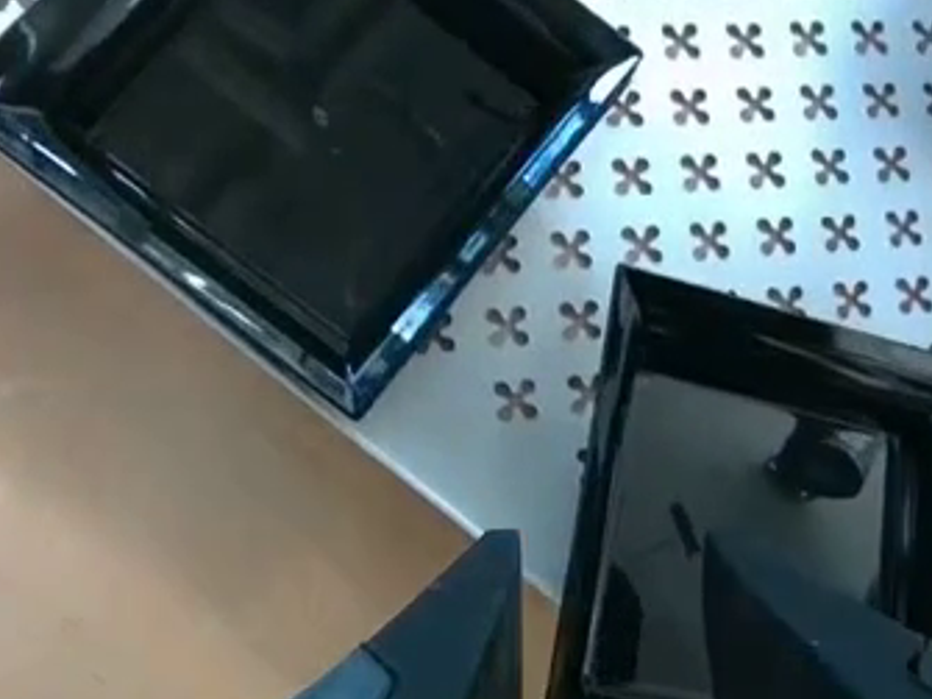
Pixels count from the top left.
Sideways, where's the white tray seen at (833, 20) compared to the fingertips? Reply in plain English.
Laterally, the white tray seen at (833, 20) lies away from the gripper tips by 3.8 cm right.
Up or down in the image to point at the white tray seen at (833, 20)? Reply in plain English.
Going by the hand-eye camera, the hand must shift toward the white tray seen at (833, 20) up.
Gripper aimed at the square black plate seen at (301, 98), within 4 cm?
no
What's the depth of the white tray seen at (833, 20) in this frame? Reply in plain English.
In camera coordinates, the white tray seen at (833, 20) has a depth of 15.2 cm.
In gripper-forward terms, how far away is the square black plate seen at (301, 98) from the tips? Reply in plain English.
Along the tool axis, the square black plate seen at (301, 98) sits beyond the tool tip by 3.7 cm.
